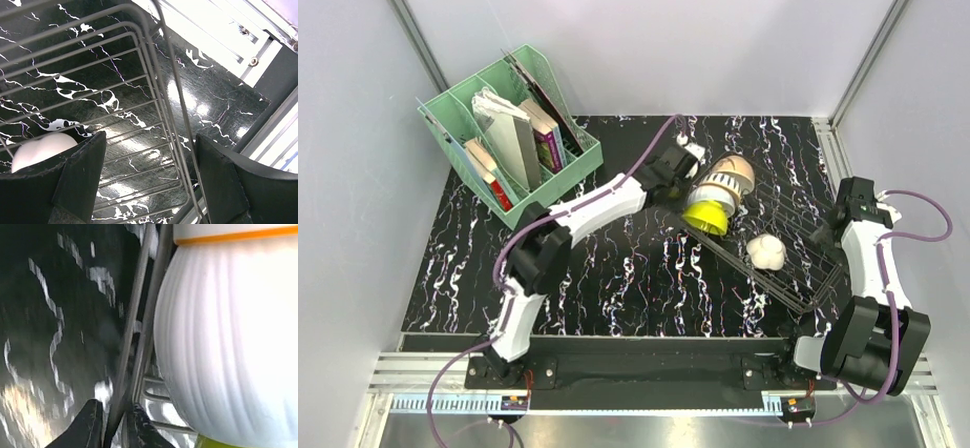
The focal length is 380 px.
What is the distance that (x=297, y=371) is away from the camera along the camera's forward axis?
91mm

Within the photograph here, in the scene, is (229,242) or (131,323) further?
(131,323)

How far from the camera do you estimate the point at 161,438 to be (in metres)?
0.103

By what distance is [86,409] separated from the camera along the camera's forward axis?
0.132 meters

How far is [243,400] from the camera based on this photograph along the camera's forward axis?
0.097 m

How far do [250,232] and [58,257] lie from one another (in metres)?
0.149

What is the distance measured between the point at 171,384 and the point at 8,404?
0.487 feet

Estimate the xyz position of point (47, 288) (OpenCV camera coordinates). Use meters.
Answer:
(-0.059, -0.027, 0.220)

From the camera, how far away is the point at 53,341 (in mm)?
225

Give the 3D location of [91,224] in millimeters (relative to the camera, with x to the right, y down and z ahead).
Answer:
(-33, -63, 219)

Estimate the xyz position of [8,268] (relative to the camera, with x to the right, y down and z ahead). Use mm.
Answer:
(-81, -39, 216)

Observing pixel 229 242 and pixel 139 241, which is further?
pixel 139 241

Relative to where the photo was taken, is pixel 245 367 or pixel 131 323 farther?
pixel 131 323

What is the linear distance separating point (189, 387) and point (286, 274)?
39 millimetres

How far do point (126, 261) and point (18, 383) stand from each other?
0.097 m

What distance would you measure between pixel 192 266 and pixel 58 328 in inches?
5.40

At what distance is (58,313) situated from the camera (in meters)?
0.223

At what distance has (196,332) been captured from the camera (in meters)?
0.102

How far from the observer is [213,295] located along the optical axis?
9.9 cm

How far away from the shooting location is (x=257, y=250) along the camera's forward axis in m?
0.094

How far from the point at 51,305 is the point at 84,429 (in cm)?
12.8
